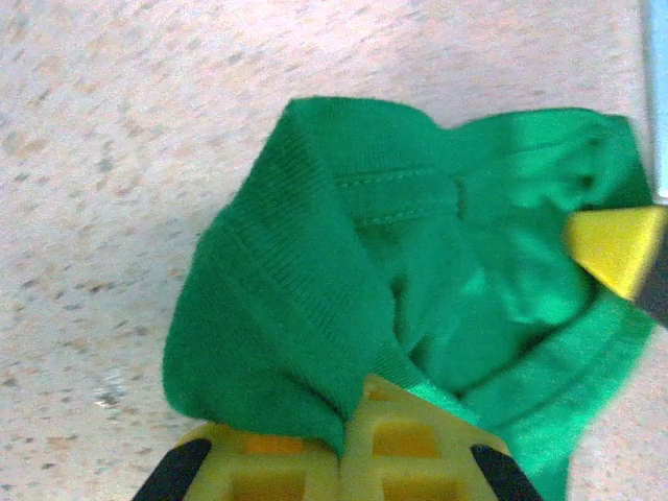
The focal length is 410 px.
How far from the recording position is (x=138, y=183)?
0.435 ft

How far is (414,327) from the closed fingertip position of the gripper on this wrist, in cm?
6.5

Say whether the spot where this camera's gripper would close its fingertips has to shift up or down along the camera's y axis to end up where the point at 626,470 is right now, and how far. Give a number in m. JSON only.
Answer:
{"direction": "down", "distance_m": 0.129}

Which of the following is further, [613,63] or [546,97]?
[613,63]

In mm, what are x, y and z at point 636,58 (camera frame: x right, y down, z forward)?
(258, -163, 344)

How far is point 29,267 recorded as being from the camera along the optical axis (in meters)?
0.116

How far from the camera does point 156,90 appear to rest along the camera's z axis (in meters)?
0.137

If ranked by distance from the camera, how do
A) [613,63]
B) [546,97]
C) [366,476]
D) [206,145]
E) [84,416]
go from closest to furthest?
[366,476] < [84,416] < [206,145] < [546,97] < [613,63]

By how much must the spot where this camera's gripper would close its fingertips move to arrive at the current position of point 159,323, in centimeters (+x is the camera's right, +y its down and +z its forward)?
(-5.9, -1.0, 4.1)

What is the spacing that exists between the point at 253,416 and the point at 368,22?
185 millimetres

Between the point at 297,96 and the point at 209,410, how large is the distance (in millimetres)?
135

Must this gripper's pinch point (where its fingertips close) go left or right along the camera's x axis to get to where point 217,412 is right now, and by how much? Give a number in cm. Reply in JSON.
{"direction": "left", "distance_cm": 2.0}

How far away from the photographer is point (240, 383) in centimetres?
6.4

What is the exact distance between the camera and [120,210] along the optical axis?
0.129 m

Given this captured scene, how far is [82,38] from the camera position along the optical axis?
4.97 inches

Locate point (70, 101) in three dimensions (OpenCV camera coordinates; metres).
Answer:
(-0.081, -0.046, 0.123)

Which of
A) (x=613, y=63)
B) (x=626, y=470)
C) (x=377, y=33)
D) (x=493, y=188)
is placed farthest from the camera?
(x=613, y=63)

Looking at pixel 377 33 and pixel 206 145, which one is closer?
pixel 206 145

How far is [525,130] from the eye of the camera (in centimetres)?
16.4

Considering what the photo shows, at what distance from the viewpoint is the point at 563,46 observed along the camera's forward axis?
281 mm

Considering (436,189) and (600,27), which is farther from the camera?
(600,27)

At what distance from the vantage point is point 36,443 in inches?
4.53

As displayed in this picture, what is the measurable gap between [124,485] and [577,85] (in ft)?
1.144

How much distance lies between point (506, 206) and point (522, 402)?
0.084 m

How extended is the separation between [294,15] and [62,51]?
3.48 inches

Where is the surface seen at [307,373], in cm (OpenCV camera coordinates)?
(-0.4, 1.9, 6.3)

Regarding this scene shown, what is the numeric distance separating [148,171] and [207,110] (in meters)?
0.031
